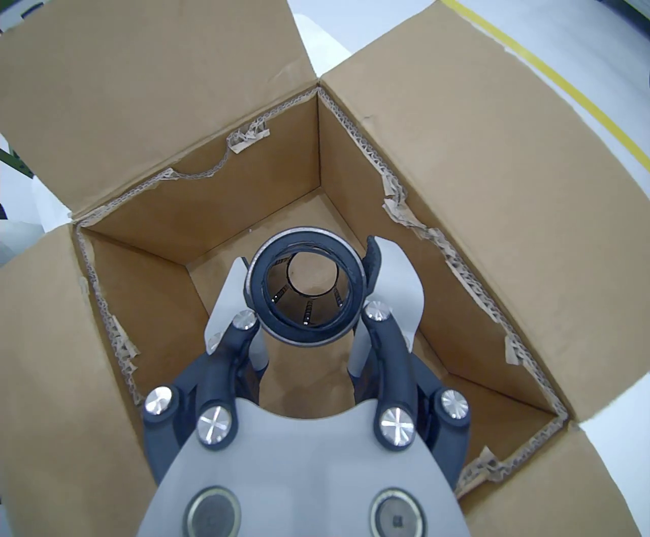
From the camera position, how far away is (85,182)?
0.169 m

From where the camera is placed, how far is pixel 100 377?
0.477 ft

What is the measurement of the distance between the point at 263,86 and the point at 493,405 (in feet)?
1.014

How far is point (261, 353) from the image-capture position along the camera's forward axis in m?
0.094

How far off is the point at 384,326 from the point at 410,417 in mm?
29

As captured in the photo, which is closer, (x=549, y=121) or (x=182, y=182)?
(x=549, y=121)

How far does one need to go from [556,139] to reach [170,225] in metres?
0.324

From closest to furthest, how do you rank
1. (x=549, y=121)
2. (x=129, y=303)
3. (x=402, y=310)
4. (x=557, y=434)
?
(x=402, y=310)
(x=557, y=434)
(x=549, y=121)
(x=129, y=303)

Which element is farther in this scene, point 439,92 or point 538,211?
point 439,92

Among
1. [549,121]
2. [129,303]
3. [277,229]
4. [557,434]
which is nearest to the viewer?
[557,434]

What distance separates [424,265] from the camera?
0.194m

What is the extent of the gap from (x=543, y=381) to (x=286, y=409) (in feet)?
0.804

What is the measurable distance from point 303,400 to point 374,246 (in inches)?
9.53

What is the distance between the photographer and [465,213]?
155 millimetres

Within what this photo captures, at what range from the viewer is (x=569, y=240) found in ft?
0.459

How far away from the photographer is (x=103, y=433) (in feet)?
0.449

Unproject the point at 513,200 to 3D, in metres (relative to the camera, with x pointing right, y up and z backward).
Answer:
(0.127, 0.038, -0.150)

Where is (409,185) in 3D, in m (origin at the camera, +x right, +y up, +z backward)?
(0.064, 0.051, -0.167)

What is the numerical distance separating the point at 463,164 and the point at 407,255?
84 millimetres

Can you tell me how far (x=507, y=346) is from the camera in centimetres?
14.7

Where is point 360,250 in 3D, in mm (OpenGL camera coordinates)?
(56, 12, -320)

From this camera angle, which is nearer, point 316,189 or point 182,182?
point 182,182

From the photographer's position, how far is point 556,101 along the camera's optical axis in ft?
0.494
